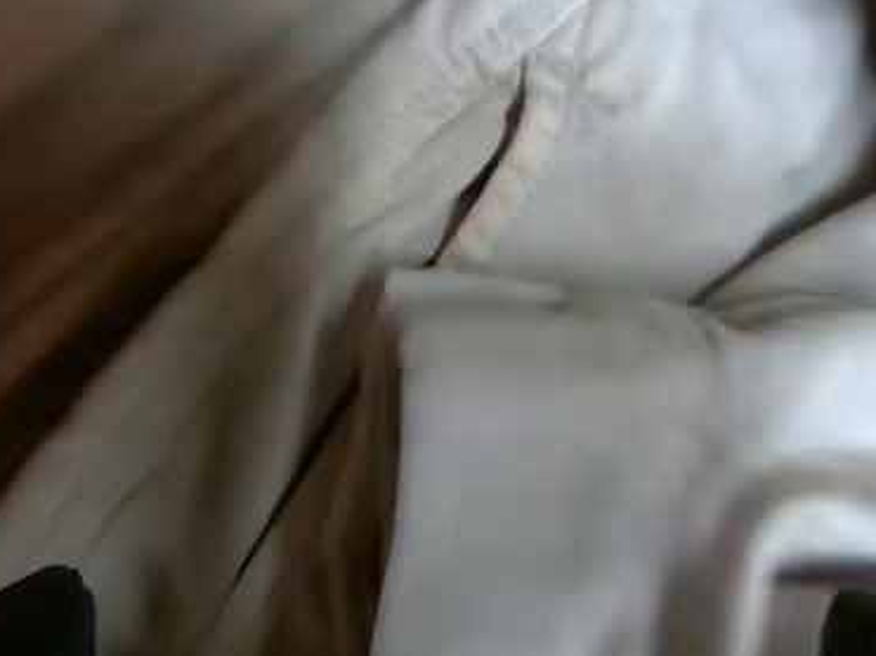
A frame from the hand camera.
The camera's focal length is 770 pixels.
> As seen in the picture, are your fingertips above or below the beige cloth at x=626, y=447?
In the picture, the fingertips are below the beige cloth at x=626, y=447.
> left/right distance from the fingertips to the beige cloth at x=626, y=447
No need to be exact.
Estimate: 3 cm to the right.
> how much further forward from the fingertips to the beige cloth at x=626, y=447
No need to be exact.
Around 6 cm forward.
